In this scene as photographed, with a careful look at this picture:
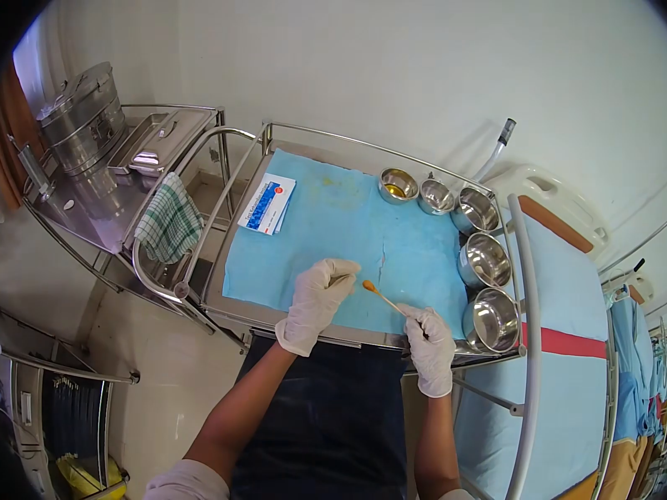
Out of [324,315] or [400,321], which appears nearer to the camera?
[324,315]

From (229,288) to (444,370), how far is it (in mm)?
348

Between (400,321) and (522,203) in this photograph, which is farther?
(522,203)

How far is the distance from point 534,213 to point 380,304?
0.80 meters

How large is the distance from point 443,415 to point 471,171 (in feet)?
2.89

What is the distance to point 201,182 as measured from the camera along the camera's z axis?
4.709 ft

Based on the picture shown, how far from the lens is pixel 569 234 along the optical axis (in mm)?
692

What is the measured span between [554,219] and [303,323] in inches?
39.90

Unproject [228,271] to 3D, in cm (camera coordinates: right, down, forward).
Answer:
(-16.5, 3.4, 37.8)

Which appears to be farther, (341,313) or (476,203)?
(476,203)

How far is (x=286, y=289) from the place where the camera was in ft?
1.27

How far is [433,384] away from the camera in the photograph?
1.062 feet

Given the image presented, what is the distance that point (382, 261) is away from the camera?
0.44m

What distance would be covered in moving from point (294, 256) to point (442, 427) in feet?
1.21

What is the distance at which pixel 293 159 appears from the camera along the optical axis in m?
0.52

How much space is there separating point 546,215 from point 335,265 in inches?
35.88

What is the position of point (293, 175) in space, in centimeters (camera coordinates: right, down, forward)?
(-8.2, -15.0, 49.5)

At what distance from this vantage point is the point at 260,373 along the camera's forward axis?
29.6 centimetres

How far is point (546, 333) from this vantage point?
1.856 feet

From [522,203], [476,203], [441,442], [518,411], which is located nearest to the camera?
[441,442]

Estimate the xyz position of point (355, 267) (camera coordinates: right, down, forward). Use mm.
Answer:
(32, 26, 371)

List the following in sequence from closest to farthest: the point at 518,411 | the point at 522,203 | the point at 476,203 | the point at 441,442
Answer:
the point at 441,442
the point at 518,411
the point at 476,203
the point at 522,203

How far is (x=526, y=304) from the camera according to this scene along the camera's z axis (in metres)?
0.45
